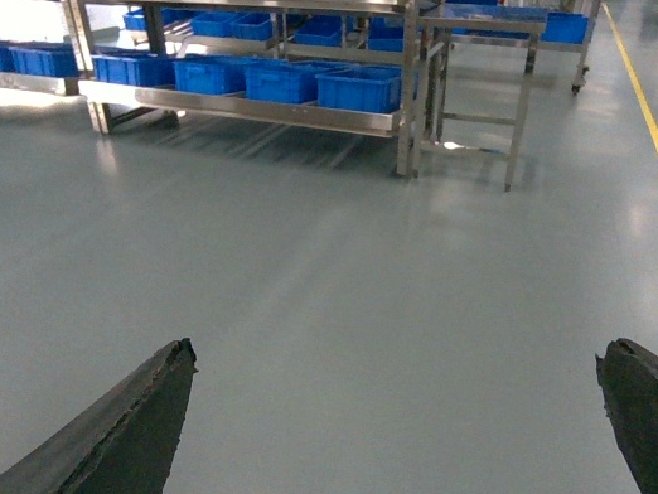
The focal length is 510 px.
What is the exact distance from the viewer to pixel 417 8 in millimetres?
2142

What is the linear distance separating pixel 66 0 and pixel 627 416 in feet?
10.682

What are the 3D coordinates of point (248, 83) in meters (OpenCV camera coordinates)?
(-0.400, -0.818, 2.535)

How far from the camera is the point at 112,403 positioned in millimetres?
81

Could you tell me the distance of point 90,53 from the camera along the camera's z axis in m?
2.873

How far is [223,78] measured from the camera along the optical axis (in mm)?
2622

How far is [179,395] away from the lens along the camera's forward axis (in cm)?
9.4

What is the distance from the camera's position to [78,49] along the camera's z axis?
2833mm

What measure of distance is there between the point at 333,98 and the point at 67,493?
2.431 m

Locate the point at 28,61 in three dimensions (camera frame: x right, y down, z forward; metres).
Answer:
(-1.737, -1.078, 2.962)

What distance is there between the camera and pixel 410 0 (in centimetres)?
211.7

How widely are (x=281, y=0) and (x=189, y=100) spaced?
2.484 ft

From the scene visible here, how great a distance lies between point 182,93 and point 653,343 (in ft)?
7.780

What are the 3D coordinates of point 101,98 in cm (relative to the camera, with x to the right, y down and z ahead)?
(-127.8, -83.4, 287.0)

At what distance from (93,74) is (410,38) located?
1852 millimetres

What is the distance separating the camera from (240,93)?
8.783 feet

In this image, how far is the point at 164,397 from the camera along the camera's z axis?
8.6 centimetres

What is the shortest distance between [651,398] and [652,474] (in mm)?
13
